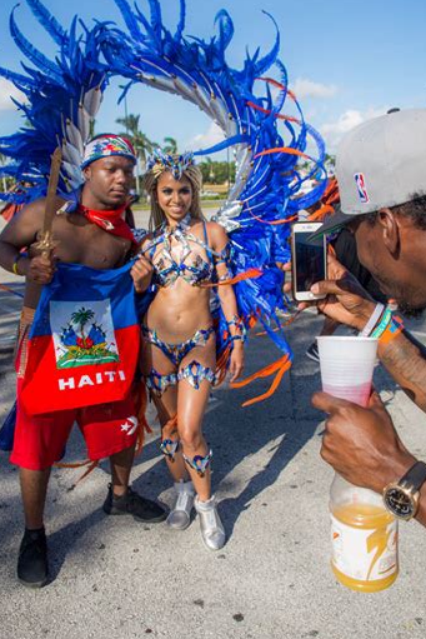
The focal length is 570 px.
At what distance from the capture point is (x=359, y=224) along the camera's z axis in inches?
73.4

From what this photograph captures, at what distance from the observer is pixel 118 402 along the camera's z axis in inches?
125

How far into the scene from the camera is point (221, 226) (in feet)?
11.5

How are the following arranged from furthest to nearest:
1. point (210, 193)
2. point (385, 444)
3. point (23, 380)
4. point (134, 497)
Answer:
point (210, 193), point (134, 497), point (23, 380), point (385, 444)

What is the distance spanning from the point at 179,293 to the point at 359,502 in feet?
5.35

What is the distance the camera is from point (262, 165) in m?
3.69

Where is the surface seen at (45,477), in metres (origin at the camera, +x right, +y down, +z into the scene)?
(-0.85, 0.80, 2.93)

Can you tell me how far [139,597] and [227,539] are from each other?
2.03 feet

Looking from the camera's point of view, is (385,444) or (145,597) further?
(145,597)

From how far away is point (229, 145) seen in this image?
354 centimetres

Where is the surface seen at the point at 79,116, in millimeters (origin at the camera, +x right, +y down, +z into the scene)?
(-792, -1203, 3426)

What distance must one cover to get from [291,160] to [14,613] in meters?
3.00

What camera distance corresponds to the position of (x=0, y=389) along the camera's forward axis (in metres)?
5.40

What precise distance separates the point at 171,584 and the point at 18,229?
191 cm

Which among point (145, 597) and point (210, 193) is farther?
point (210, 193)

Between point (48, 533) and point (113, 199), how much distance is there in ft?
6.11

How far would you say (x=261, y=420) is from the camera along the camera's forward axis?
15.2 ft

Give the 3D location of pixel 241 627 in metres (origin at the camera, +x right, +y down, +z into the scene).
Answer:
(0.12, 1.32, 2.47)

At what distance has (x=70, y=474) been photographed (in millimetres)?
3877

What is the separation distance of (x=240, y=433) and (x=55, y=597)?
202 centimetres

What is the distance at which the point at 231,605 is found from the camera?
2.60 meters

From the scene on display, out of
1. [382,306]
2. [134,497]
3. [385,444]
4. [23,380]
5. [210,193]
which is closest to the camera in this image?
[385,444]
